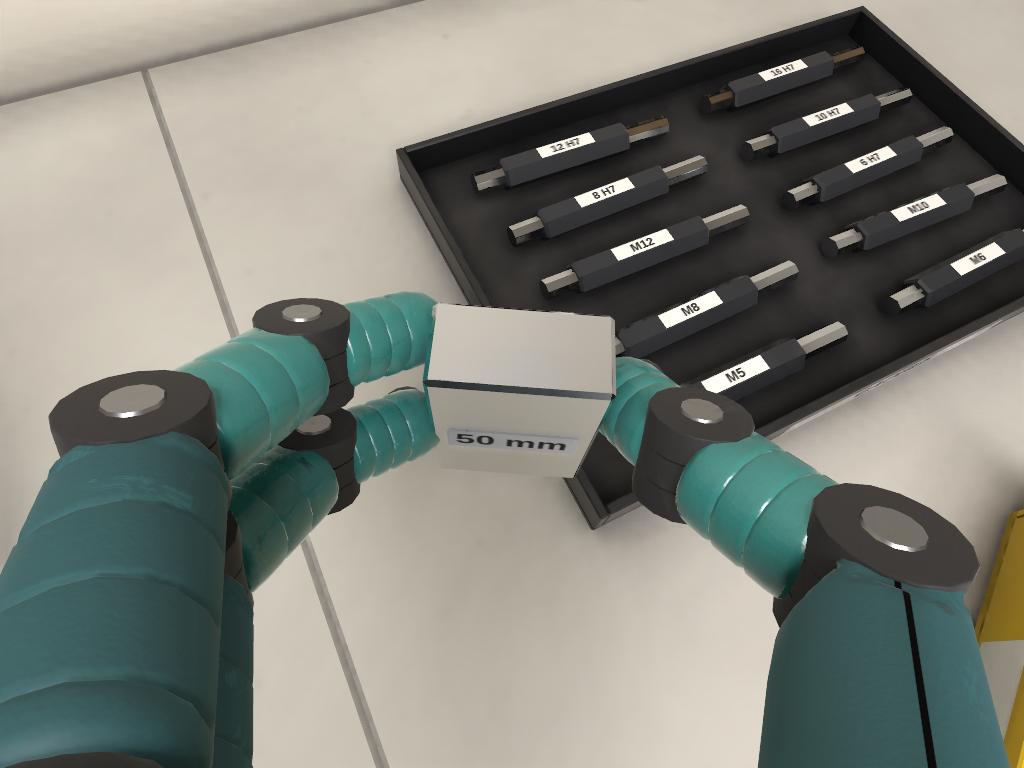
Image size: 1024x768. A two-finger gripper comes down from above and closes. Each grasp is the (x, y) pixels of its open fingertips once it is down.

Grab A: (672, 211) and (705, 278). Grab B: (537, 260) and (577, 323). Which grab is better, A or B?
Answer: A

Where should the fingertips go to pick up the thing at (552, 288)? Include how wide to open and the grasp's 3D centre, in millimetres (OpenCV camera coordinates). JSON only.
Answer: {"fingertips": [[629, 232], [666, 286]], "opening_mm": 34, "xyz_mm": [64, -59, 280]}

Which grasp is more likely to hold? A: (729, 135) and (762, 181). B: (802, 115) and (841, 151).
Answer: B

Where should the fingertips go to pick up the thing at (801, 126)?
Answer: [[807, 111], [846, 152]]

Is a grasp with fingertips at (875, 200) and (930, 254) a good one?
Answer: Yes

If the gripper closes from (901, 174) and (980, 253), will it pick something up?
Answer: No

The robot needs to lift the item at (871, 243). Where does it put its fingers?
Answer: [[891, 198], [937, 248]]

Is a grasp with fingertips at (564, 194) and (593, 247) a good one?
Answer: Yes

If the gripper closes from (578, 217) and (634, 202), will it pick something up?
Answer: No

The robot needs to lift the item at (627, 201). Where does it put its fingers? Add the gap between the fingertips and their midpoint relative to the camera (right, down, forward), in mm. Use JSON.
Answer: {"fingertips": [[593, 184], [629, 233]], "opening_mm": 34, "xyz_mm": [49, -87, 292]}

